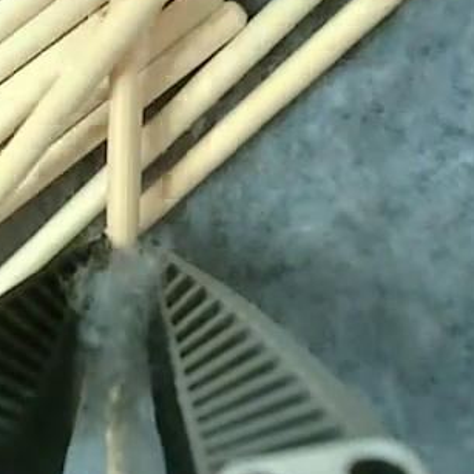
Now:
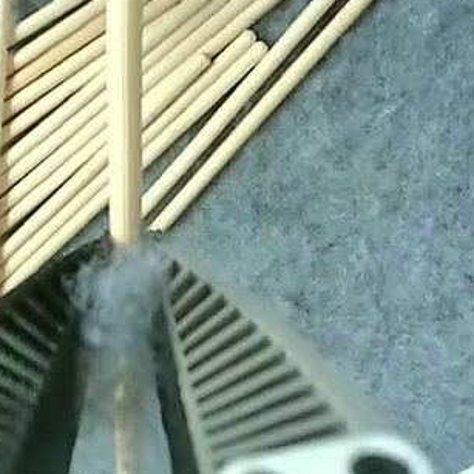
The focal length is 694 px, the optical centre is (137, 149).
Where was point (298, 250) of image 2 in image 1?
hidden
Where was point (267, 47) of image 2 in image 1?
[248, 14]
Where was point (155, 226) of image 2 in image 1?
hidden
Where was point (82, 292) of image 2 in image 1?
moved
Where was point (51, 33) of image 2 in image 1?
out of view
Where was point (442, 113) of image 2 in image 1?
out of view
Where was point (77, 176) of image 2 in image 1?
out of view
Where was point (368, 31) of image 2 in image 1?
out of view
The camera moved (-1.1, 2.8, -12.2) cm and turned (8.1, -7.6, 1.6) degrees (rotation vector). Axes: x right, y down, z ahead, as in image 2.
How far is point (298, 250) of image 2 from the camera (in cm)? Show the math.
In image 1: hidden, so can't triangulate
Depth by eye ≈ 24.7 cm
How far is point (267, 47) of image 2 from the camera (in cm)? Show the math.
In image 1: (248, 14)
Lens distortion: small
With the camera's turn undone = (248, 14) rotated by (-8.1, 7.6, -1.6) degrees = (340, 107)
Disparity in x = 340 − 267 = 73 px
Pixels from centre = 340 − 137 = 203 px
Depth = (focal length × move right − pixels from centre × move ahead) ÷ disparity = (694 × (-1.1) − 203 × (-12.2)) ÷ 73 = (-763.4 − (-2476.6)) ÷ 73 = 1713.2 ÷ 73 = 23.5 cm
